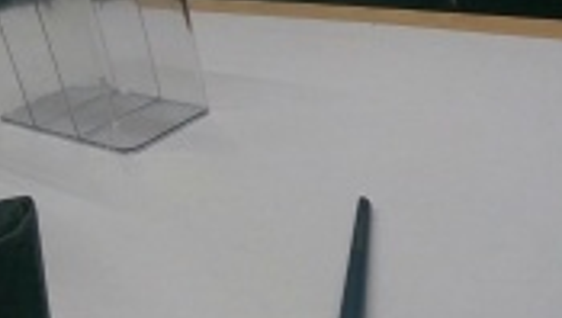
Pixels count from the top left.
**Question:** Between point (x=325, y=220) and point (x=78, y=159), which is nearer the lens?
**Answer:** point (x=325, y=220)

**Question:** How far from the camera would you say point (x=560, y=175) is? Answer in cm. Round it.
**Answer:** 27

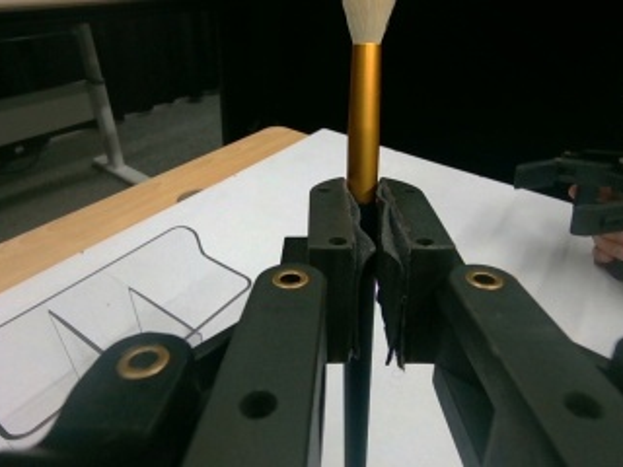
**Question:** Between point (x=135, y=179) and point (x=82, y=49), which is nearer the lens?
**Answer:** point (x=82, y=49)

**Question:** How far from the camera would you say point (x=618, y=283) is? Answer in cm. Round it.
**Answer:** 39

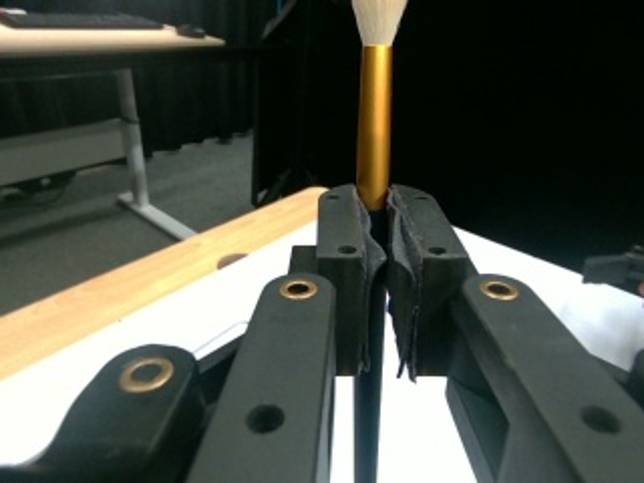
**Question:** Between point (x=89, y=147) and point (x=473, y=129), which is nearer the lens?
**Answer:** point (x=473, y=129)

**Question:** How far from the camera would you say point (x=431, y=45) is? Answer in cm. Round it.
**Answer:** 101

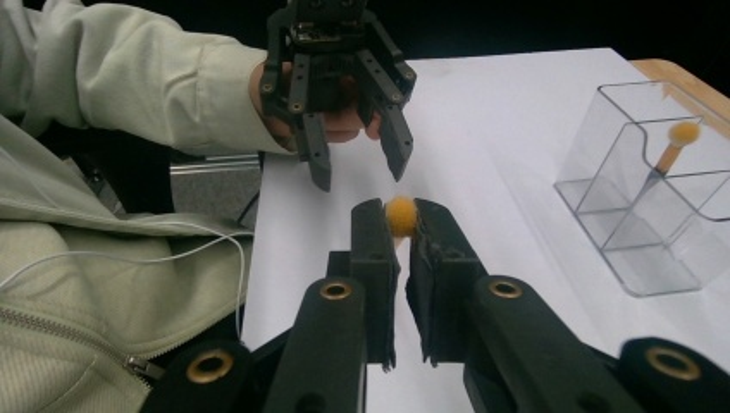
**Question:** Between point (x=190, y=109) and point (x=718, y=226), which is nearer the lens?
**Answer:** point (x=718, y=226)

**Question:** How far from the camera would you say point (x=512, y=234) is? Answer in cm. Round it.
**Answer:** 32

